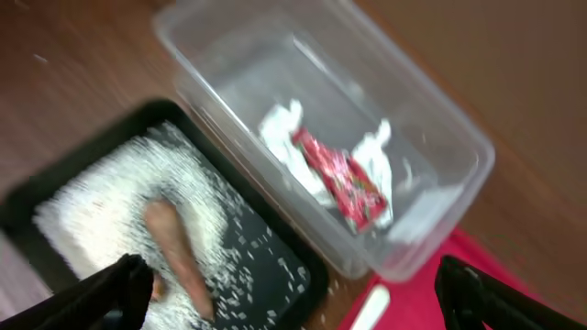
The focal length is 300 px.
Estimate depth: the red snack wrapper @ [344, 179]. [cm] I'd estimate 34.1 cm.
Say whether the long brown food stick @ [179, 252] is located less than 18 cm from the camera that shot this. no
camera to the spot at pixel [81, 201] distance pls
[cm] Approximately 30.3 cm.
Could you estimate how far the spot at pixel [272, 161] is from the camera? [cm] Its depth is about 25.8 cm.
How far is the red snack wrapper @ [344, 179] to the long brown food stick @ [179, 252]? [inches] About 7.5 in.
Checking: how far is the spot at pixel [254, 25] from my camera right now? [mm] Somewhere near 390 mm.
